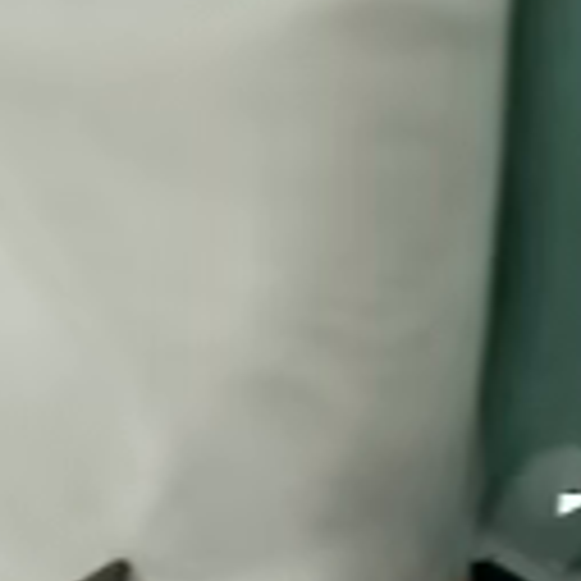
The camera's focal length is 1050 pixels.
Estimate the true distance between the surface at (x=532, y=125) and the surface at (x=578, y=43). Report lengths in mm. 13 millimeters.
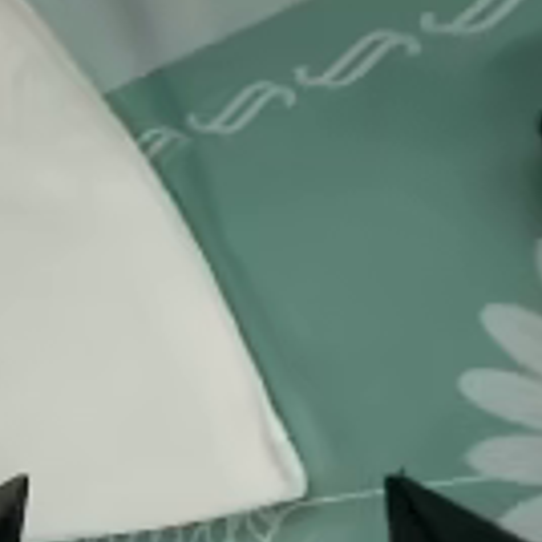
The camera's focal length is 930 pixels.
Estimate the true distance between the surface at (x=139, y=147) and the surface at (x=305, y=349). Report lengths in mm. 81 millimeters.
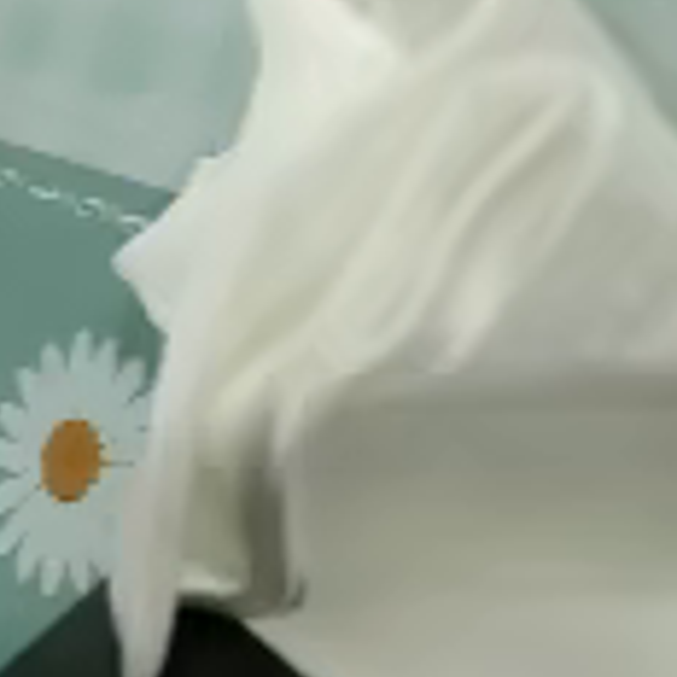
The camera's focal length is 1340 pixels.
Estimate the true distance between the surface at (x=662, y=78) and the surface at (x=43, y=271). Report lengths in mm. 302 millimeters.
